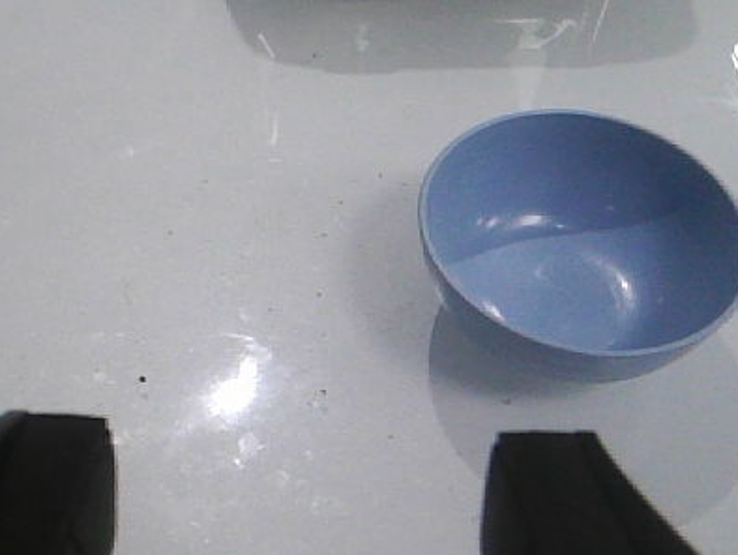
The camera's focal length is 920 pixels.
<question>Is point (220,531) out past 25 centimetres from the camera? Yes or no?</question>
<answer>yes</answer>
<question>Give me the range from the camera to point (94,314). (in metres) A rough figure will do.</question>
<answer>0.41 metres or so.</answer>
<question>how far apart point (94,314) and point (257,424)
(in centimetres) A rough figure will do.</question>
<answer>Roughly 9 centimetres in a straight line.</answer>
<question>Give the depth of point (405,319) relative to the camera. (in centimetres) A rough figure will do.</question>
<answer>Approximately 42 centimetres.</answer>
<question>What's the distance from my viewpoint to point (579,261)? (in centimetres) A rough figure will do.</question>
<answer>Approximately 44 centimetres.</answer>
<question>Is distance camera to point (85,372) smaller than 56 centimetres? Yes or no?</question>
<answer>yes</answer>
